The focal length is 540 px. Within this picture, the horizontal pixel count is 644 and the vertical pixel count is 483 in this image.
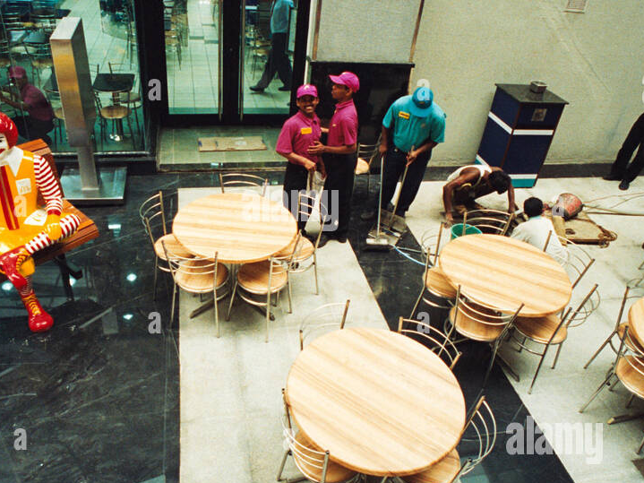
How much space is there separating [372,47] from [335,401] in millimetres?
5458

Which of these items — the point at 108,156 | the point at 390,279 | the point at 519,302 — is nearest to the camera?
the point at 519,302

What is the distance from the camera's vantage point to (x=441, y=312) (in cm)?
585

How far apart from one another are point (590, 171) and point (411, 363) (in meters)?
7.15

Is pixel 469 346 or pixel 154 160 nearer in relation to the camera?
pixel 469 346

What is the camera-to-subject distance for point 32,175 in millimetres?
4871

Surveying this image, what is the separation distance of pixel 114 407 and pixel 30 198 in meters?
2.16

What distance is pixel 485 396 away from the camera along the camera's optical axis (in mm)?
4883

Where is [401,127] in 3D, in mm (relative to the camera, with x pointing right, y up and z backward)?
(937, 1358, -6537)

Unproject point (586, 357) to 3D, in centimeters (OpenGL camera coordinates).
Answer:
(259, -116, -545)

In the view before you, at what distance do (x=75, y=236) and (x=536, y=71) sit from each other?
23.5ft

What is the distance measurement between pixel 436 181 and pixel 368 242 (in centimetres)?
241

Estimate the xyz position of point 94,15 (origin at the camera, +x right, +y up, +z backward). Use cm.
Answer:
(-304, 299, -700)

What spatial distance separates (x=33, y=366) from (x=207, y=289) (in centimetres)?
164

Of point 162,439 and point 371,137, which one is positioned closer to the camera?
point 162,439

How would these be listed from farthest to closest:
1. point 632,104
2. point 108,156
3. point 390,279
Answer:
point 632,104
point 108,156
point 390,279

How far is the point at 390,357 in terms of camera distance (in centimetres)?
394

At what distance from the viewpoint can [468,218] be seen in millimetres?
6968

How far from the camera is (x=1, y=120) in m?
4.53

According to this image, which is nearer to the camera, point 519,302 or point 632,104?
point 519,302

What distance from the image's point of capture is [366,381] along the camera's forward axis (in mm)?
3742

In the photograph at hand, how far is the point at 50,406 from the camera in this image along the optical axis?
13.9ft

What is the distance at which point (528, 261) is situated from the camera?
17.5 feet
